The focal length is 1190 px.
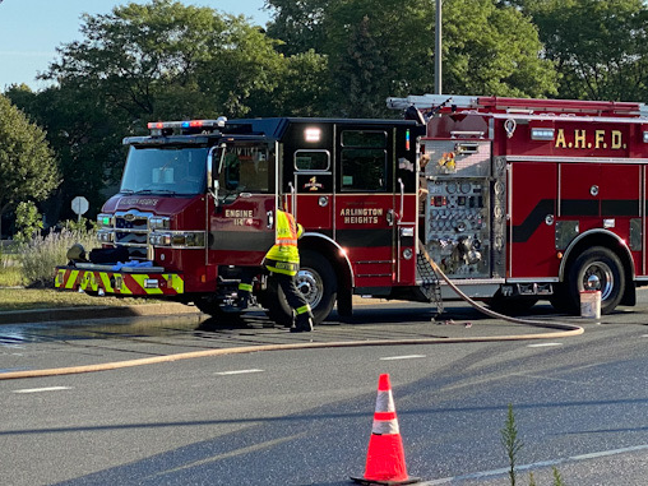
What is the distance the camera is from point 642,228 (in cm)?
1855

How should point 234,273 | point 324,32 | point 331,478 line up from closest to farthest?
point 331,478, point 234,273, point 324,32

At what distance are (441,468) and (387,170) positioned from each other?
9.40 metres

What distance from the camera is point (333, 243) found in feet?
53.1

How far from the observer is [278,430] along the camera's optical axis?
8.84 meters

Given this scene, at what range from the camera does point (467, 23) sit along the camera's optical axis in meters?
61.5

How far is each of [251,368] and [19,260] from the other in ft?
35.3

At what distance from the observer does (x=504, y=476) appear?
733cm

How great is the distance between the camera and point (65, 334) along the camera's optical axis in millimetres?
15419

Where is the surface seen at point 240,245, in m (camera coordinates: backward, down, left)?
(-15.82, 0.03, 1.11)

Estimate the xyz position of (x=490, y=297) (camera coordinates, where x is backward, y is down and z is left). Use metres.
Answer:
(-18.91, 0.88, -2.66)

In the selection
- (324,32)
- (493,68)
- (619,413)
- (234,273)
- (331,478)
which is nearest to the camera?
(331,478)

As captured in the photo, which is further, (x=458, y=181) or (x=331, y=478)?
(x=458, y=181)

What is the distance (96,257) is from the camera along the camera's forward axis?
16.3m

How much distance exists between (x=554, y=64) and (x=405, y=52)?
44.5 ft

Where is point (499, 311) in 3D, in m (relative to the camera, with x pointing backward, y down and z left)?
(-19.35, 1.13, -2.87)

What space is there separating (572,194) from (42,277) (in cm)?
947

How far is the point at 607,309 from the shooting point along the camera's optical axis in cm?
1846

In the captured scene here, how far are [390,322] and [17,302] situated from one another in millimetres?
5685

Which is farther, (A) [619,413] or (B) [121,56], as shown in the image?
(B) [121,56]

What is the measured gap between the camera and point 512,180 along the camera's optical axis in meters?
17.6

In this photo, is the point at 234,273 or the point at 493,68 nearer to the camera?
the point at 234,273

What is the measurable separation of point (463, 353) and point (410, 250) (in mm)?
3472
